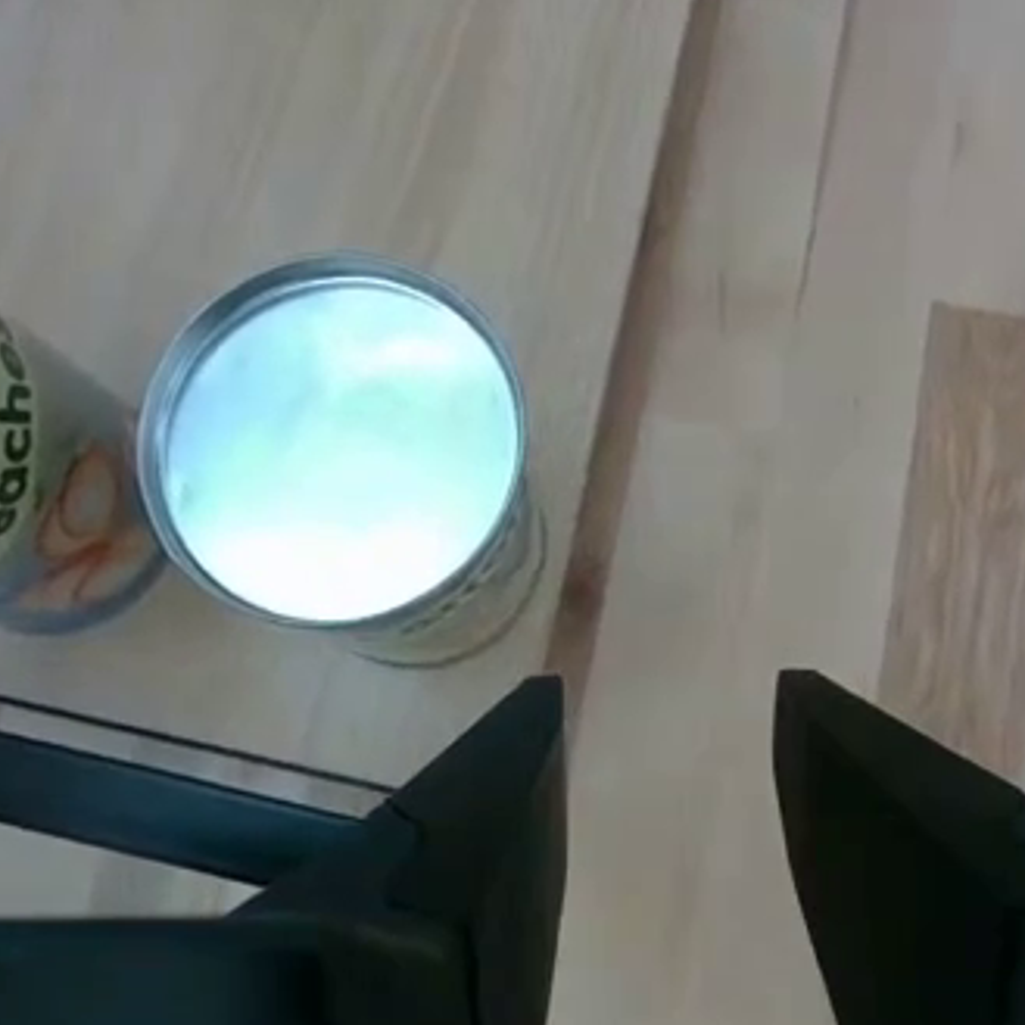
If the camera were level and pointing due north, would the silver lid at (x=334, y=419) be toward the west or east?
west
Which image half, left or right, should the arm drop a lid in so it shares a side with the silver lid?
left
